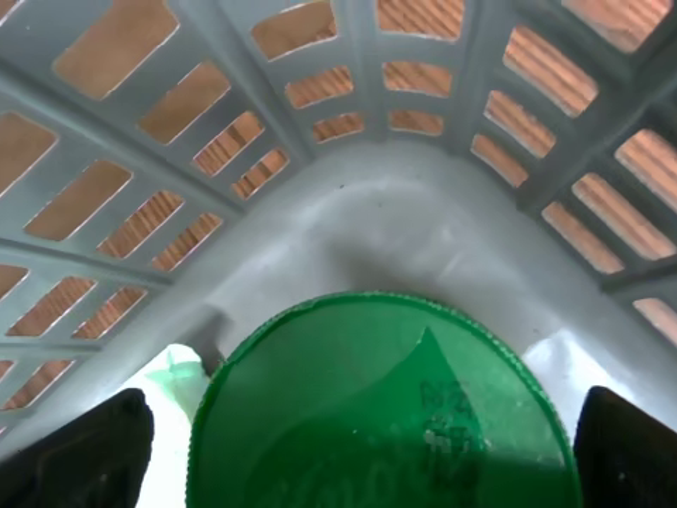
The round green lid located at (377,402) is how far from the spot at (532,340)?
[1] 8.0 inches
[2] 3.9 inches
2
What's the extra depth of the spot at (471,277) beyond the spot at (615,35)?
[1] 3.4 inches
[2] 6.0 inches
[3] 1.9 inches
1
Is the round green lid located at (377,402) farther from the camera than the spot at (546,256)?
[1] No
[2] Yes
1
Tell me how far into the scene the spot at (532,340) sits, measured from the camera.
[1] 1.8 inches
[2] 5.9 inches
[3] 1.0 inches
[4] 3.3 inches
2
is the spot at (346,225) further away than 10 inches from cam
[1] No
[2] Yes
1
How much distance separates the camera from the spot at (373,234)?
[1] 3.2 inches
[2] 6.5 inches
2
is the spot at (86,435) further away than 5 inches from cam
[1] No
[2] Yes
1
